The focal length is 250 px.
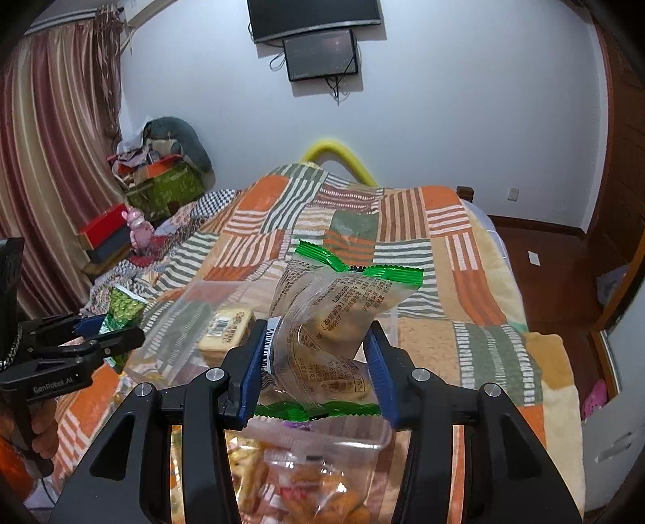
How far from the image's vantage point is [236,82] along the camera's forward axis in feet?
3.96

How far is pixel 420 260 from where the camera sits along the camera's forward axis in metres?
0.46

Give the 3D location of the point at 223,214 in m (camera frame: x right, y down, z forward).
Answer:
(-0.281, -0.163, 0.714)

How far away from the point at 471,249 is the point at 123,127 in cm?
247.1

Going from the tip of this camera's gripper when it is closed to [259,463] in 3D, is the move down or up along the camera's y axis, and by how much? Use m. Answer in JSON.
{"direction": "down", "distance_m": 0.124}

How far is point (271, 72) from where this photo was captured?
3.754ft

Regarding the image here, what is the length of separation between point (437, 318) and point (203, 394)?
276 mm

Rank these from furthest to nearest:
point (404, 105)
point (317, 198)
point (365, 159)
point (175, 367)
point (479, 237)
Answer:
point (365, 159), point (404, 105), point (317, 198), point (479, 237), point (175, 367)

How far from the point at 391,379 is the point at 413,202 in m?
0.61

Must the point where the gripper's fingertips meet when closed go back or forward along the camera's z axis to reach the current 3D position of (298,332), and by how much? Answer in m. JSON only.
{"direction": "back", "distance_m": 0.028}

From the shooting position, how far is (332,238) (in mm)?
548

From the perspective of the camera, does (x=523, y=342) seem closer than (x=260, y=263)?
Yes

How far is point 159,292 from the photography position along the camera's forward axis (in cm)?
49.8

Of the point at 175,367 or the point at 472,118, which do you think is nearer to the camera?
the point at 175,367

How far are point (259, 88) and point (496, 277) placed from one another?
1567mm

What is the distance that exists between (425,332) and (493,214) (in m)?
1.66

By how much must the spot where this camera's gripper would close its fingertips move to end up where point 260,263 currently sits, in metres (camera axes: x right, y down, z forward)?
(-0.113, -0.046, 0.375)

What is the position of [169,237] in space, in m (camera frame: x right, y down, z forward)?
(-0.647, -0.137, 0.967)

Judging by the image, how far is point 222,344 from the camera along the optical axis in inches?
9.89

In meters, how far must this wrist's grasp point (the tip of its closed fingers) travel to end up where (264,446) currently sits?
0.13

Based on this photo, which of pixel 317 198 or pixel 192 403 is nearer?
pixel 192 403

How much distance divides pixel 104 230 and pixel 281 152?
1149 millimetres

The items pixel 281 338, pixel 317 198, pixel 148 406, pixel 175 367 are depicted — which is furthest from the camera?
pixel 317 198

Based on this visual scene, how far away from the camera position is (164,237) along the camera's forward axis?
970 millimetres

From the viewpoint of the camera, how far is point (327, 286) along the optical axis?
10.7cm

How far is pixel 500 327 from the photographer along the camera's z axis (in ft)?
0.77

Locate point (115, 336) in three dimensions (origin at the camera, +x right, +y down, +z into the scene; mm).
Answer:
(-149, 51, 137)
